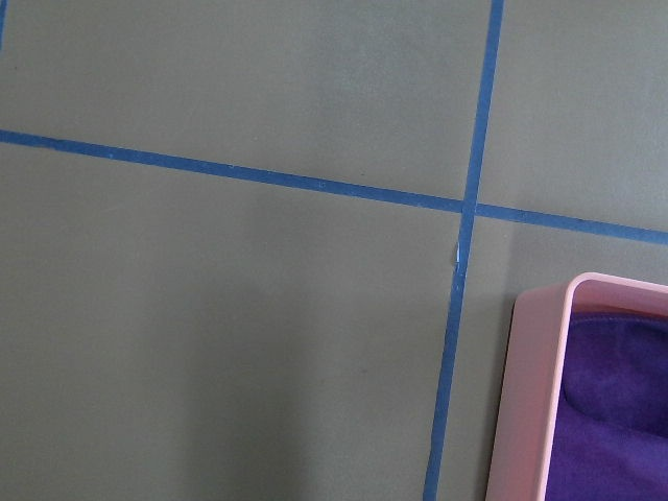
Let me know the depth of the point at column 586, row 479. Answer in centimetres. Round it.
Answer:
36
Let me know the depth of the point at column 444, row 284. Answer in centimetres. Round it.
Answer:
38
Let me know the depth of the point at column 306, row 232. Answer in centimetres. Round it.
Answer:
38
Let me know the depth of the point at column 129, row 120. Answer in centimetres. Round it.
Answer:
39
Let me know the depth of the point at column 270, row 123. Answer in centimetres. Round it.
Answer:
39
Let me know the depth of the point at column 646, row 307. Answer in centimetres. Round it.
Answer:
34
